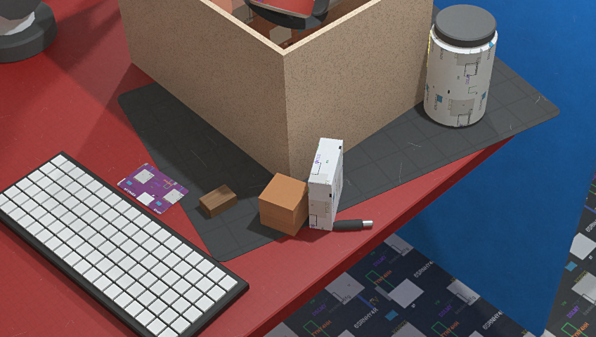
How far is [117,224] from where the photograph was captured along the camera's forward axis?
3.395 ft

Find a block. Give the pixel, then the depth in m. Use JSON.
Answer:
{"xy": [284, 204], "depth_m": 1.004}

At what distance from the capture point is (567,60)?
1.41 meters

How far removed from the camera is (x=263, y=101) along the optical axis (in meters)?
1.02

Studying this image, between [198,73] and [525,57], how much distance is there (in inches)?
25.67

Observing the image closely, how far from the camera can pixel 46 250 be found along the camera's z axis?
101.2 cm

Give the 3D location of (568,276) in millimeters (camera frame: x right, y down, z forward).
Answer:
(663, 266, 2013)

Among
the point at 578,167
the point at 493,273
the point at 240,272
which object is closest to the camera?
the point at 240,272

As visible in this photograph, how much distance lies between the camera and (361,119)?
112.0 cm

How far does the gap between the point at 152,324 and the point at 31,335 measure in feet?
0.47

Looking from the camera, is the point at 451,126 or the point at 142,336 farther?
the point at 451,126

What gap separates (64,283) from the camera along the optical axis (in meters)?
0.99

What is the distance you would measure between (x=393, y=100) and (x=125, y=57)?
44.4 cm

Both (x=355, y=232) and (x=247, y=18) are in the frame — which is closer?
(x=355, y=232)

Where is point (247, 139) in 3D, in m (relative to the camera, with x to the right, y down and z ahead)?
(-0.068, -0.040, 1.115)

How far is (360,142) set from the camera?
1148 mm

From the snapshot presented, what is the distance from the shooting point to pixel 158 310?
940mm

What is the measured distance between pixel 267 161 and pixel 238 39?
18.6 centimetres

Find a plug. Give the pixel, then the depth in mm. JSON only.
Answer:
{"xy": [352, 224], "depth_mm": 1030}
